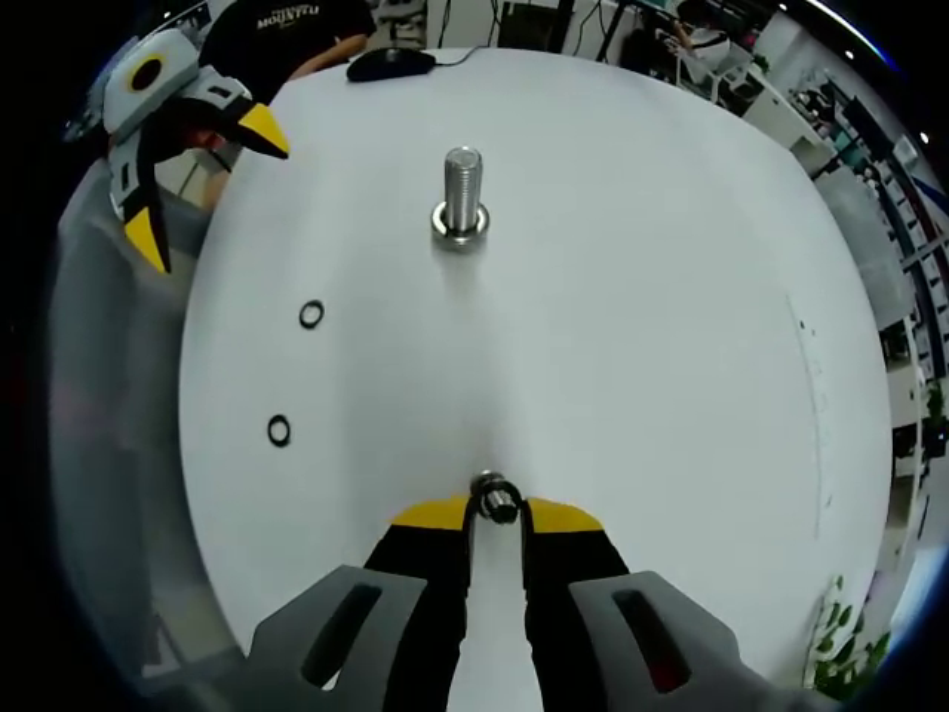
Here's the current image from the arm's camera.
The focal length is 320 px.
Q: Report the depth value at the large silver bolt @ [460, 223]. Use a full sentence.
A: The large silver bolt @ [460, 223] has a depth from the camera of 16.9 cm.
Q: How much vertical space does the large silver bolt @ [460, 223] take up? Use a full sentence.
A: The large silver bolt @ [460, 223] rises 6.7 cm from the tabletop.
